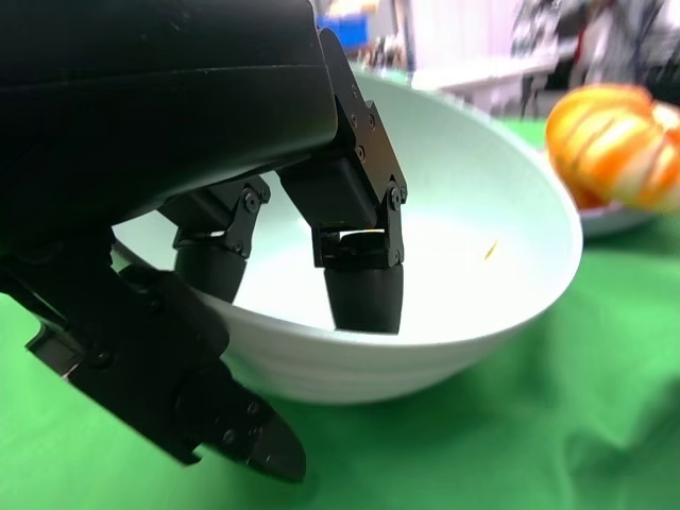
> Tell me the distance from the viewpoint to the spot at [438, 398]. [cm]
18.3
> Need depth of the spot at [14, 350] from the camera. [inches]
10.9
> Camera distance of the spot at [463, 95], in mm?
1338
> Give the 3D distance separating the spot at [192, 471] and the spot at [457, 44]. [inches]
167.7
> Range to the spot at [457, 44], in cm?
376.0
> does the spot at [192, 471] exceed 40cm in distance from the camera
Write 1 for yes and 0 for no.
0
